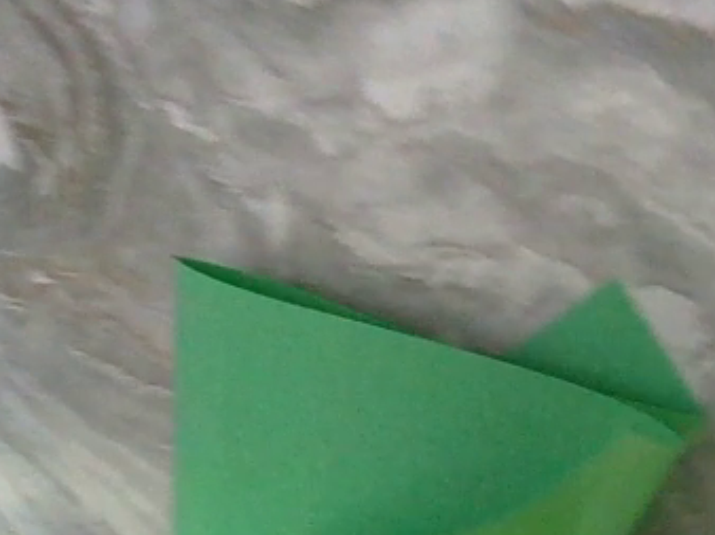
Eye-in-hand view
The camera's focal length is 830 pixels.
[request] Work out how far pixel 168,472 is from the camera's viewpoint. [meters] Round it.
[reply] 0.16 m
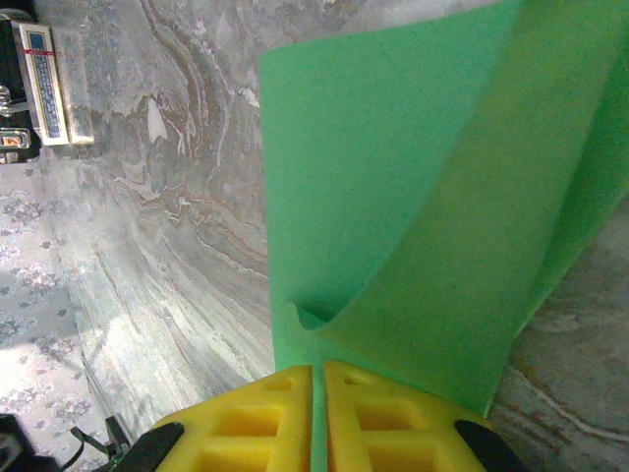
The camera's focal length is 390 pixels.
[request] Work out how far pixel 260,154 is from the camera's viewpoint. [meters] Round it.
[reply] 0.10 m
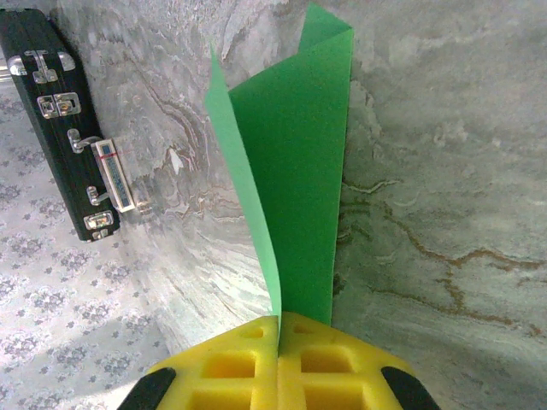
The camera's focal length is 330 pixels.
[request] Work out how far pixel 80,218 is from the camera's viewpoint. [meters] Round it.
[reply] 0.50 m
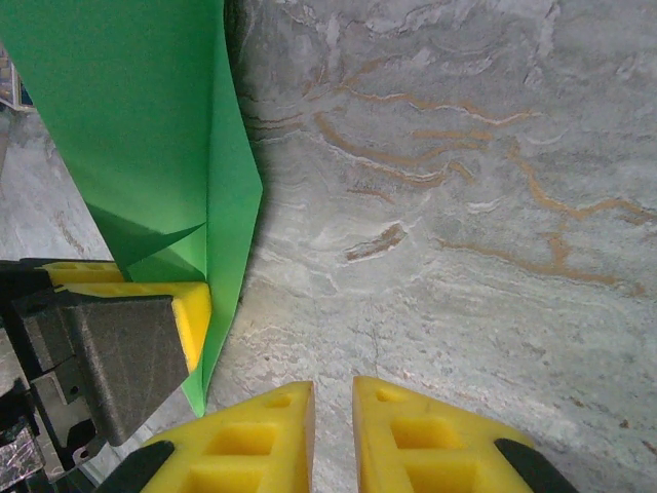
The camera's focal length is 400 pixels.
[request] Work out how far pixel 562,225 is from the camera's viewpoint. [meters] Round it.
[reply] 0.09 m
